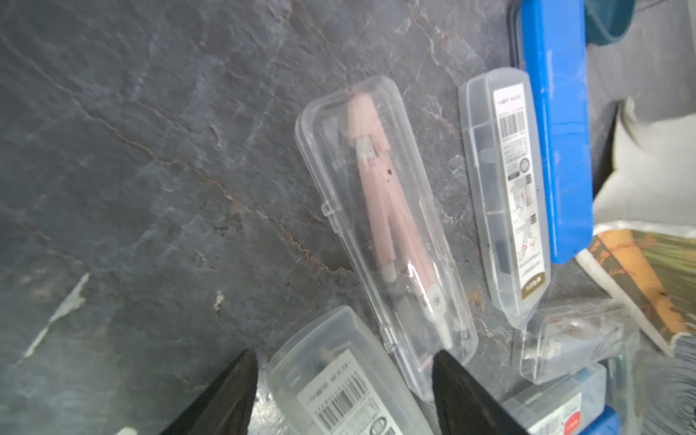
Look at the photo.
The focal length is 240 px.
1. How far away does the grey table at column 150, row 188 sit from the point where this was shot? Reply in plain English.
From the viewpoint of this photo, the grey table at column 150, row 188 is 7.9 cm away.
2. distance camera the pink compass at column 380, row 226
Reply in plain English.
Judging by eye, the pink compass at column 380, row 226 is 11.2 cm from the camera.
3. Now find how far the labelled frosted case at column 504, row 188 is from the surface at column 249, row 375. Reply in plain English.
Taking depth into account, the surface at column 249, row 375 and the labelled frosted case at column 504, row 188 are 14.3 cm apart.
